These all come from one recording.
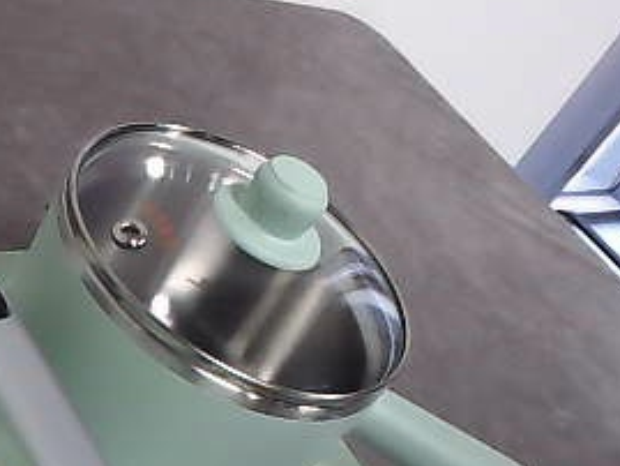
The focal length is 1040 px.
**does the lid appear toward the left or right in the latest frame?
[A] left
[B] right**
[A]

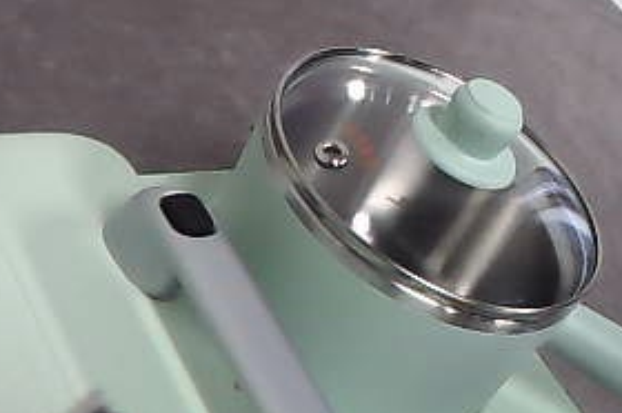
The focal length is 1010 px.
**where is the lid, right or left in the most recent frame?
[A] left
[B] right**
[B]

